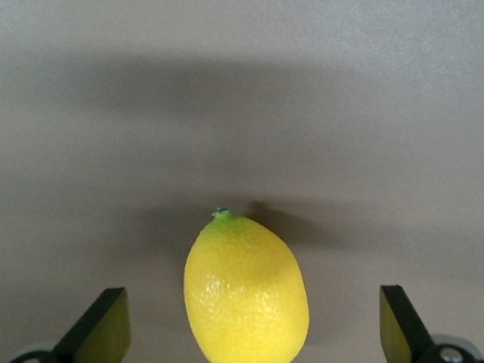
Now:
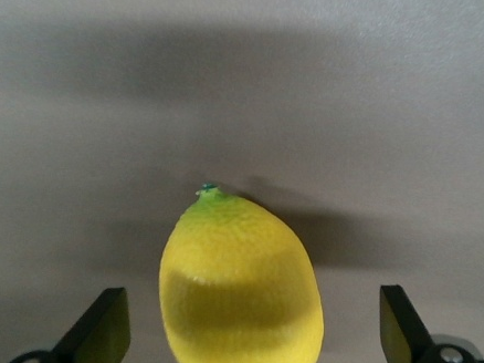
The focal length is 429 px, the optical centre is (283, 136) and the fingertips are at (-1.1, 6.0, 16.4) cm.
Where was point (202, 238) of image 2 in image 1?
[218, 247]
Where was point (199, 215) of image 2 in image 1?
[215, 231]
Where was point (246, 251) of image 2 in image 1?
[251, 257]
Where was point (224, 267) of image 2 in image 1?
[235, 268]
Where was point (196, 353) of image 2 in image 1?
[211, 334]
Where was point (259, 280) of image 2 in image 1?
[260, 279]
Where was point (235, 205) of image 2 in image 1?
[242, 223]
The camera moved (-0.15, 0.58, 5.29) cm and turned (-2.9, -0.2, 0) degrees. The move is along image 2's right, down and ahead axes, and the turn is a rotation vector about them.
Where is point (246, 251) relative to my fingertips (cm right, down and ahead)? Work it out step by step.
In image 1: (251, 257)
Lens distortion: small
With the camera's turn undone = (251, 257) rotated by (2.9, 0.2, 0) degrees = (253, 234)
Shift in y = 234 - 251 = -17 px
Pixels from centre = 234 - 136 = 98 px
Depth = (focal length × move down - pixels from centre × move ahead) / shift = (429 × 0.58 - 98 × 5.29) / (-17) = (248.82 - 518.42) / (-17) = -269.6 / (-17) = 15.9 cm
Right of the camera = (x - centre x) × depth / focal length = (246 - 283) × 15.9 / 429 = -1.4 cm
Down from the camera = (y - centre y) × depth / focal length = (251 - 136) × 15.9 / 429 = 4.3 cm
Offset = (right, down, depth) - fingertips = (-1.4, 4.3, 15.9) - (-1.1, 6.0, 16.4) = (-0.3, -1.7, -0.5) cm
Between the fingers? maybe
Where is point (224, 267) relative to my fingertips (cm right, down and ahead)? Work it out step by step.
In image 1: (235, 268)
Lens distortion: small
With the camera's turn undone = (235, 268) rotated by (2.9, 0.2, 0) degrees = (237, 245)
Shift in y = 245 - 267 = -22 px
Pixels from centre = 245 - 136 = 109 px
Depth = (focal length × move down - pixels from centre × move ahead) / shift = (429 × 0.58 - 109 × 5.29) / (-22) = (248.82 - 576.61) / (-22) = -327.79 / (-22) = 14.9 cm
Right of the camera = (x - centre x) × depth / focal length = (224 - 283) × 14.9 / 429 = -2.0 cm
Down from the camera = (y - centre y) × depth / focal length = (267 - 136) × 14.9 / 429 = 4.5 cm
Offset = (right, down, depth) - fingertips = (-2.0, 4.5, 14.9) - (-1.1, 6.0, 16.4) = (-0.9, -1.5, -1.5) cm
Between the fingers? maybe
